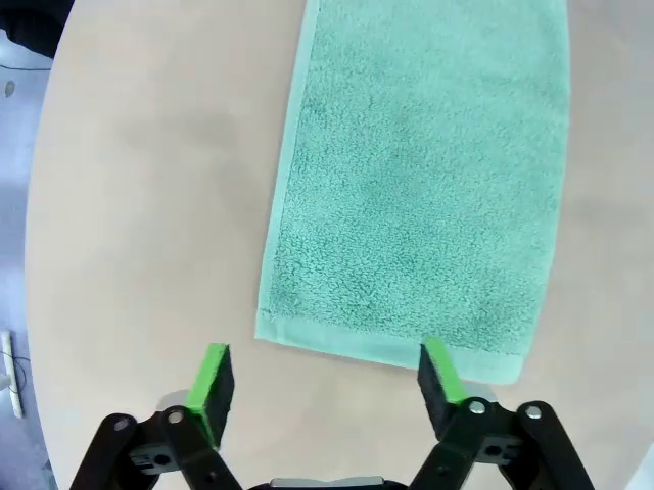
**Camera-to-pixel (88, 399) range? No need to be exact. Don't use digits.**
twenty-four centimetres

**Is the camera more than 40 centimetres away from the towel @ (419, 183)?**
no

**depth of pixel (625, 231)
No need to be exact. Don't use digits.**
twenty centimetres

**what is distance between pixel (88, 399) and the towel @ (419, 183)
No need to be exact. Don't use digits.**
thirty centimetres

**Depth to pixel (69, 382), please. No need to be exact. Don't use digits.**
twenty-four centimetres

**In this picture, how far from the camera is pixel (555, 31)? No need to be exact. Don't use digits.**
eighteen centimetres

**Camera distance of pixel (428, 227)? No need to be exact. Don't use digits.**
twenty-one centimetres

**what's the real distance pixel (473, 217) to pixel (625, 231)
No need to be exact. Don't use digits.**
twelve centimetres

